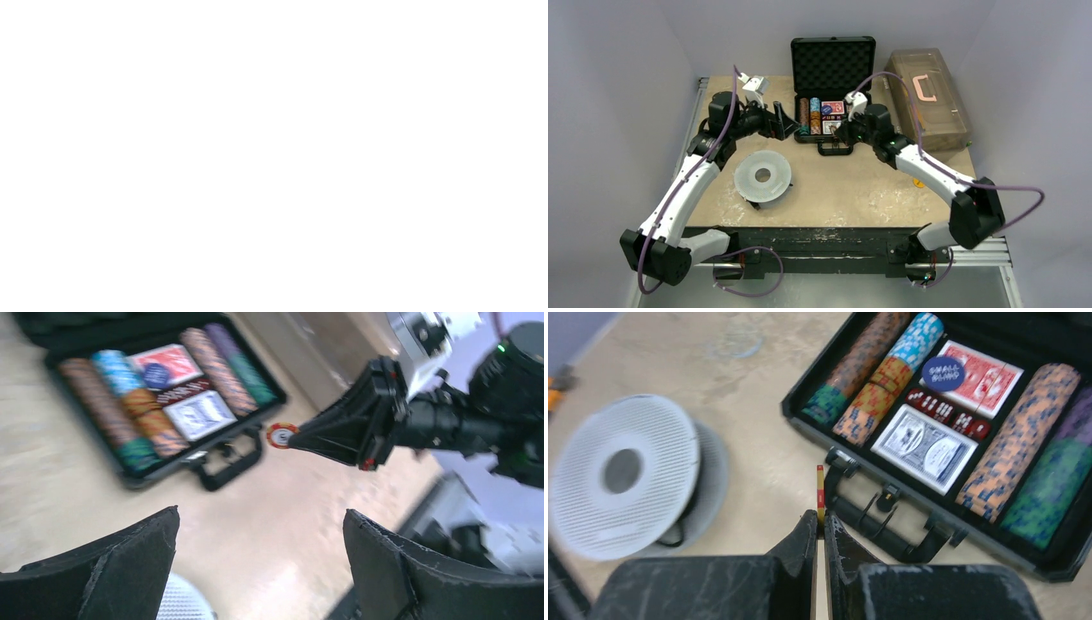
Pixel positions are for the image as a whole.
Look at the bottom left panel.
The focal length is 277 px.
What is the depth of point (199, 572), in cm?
39.3
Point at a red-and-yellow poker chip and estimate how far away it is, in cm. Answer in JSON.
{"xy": [281, 435], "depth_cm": 31.3}
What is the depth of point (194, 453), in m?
0.397
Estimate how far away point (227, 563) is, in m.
0.415
